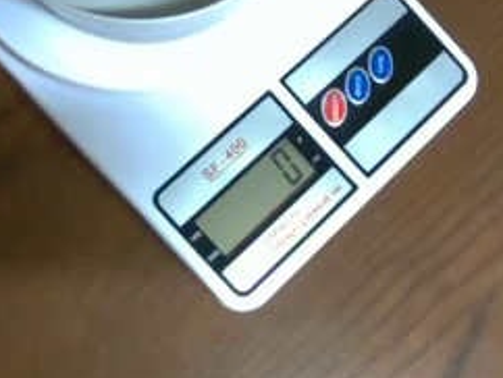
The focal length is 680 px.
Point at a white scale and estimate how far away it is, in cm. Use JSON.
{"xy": [248, 125], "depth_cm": 27.8}
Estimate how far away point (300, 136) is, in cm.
28.1
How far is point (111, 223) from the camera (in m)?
0.287
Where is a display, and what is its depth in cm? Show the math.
Location: (281, 171)
Edges: (211, 238), (301, 155)
Size in pixels = √((301 - 211)² + (238 - 155)²) = 122 px
Physical size ≈ 5.1 cm
Distance from the camera = focal length · physical size / size in pixels = 680 · 5.1 / 122 = 28.4 cm
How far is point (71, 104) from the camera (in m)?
0.273
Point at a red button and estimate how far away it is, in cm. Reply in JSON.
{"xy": [331, 104], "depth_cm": 28.5}
